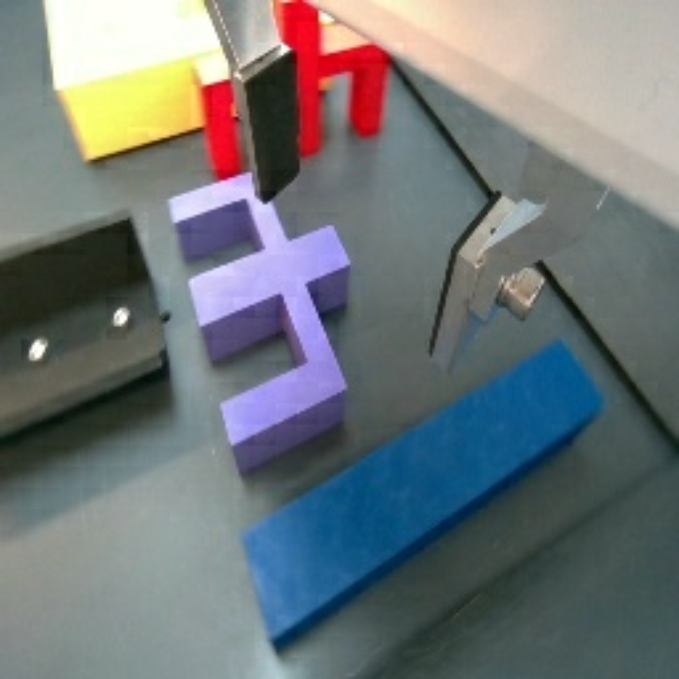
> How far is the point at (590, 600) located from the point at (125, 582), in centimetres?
22.5 cm
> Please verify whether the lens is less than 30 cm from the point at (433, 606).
yes
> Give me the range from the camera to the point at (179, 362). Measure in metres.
0.271 m
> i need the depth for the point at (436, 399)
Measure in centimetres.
26.6 cm
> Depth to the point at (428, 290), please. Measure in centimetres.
30.6 cm
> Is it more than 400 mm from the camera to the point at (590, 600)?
no
